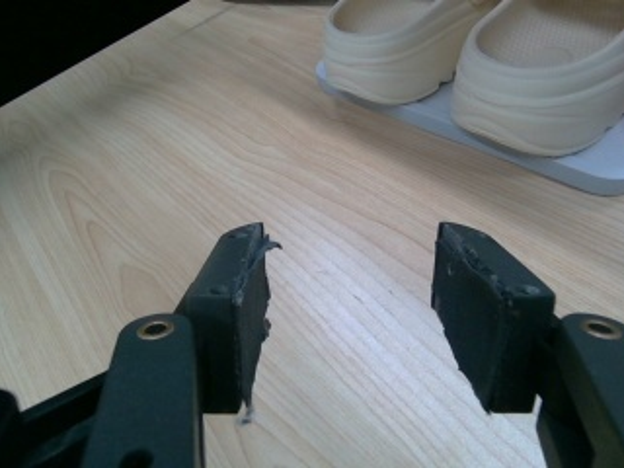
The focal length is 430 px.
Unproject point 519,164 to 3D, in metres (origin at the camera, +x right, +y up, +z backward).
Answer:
(0.123, 0.041, -0.248)

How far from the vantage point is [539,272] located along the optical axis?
204 millimetres

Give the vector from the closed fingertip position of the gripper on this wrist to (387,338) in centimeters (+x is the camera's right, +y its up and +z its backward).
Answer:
(2.6, -4.3, -8.9)

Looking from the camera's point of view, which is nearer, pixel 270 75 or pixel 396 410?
pixel 396 410

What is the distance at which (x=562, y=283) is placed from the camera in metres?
0.20

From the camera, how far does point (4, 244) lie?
0.31m

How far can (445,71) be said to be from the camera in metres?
0.28

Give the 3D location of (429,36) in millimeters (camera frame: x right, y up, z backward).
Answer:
(74, 124, -262)

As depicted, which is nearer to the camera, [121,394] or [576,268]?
[121,394]

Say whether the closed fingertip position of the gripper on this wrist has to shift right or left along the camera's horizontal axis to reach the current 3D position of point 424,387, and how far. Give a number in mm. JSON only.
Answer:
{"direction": "right", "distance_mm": 39}

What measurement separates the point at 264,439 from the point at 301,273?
8.6 centimetres

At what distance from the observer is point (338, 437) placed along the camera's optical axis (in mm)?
179

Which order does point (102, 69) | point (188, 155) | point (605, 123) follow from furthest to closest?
point (102, 69)
point (188, 155)
point (605, 123)

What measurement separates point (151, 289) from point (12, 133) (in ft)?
0.92

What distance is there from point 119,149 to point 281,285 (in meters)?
0.21

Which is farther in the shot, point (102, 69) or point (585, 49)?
point (102, 69)

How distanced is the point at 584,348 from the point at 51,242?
1.062ft

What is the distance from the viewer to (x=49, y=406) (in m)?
0.06

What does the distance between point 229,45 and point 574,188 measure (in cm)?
34.2

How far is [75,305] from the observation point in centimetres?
25.7

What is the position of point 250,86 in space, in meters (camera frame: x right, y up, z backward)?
(-0.053, 0.128, -0.369)

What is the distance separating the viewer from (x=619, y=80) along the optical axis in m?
0.21

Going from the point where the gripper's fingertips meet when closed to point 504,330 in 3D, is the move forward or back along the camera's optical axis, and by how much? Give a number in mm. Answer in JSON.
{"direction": "back", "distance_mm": 41}

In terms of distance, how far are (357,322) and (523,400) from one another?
135 millimetres

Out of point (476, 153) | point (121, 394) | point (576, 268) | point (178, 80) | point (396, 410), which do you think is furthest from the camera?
point (178, 80)

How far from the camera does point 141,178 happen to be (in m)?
0.32

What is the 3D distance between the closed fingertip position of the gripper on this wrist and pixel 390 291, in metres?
0.11
